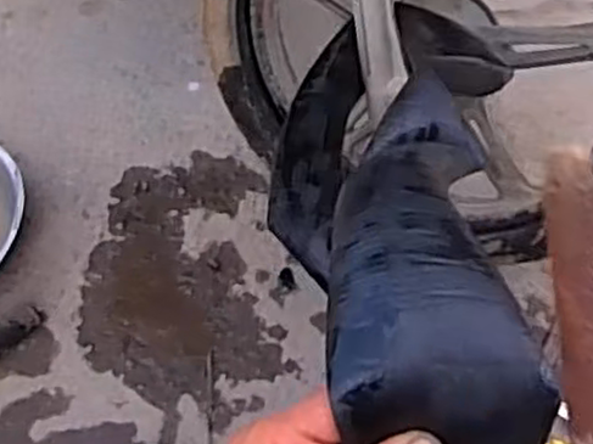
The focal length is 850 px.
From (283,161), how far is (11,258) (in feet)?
1.37

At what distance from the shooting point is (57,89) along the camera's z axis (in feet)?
4.08

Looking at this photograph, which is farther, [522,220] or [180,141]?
[180,141]

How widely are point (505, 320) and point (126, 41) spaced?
106.3 centimetres

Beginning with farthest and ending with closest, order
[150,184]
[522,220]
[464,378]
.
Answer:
[150,184]
[522,220]
[464,378]

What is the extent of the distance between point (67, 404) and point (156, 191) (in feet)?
1.04

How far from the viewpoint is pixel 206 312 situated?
1.04m

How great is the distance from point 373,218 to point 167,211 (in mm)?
781

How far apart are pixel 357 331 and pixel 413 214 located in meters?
0.06

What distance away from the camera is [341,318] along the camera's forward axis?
0.34 m

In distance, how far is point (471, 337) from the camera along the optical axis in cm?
32.4

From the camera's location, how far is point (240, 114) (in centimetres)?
108.6

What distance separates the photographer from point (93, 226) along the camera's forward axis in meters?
1.09

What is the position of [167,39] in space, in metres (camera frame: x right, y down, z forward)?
(-0.199, -0.279, 1.291)

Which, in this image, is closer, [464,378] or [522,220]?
[464,378]

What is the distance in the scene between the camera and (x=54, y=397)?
96.8 centimetres

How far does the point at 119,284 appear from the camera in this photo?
1058 millimetres

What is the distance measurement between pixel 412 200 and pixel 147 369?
2.241 ft

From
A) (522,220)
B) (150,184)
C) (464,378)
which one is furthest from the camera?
(150,184)

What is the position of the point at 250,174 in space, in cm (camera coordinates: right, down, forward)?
(-6.5, -6.5, 115.8)

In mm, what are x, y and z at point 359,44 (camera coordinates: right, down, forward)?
(64, -183, 882)

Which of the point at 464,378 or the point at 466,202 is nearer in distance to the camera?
the point at 464,378

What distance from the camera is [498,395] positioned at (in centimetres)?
32.1
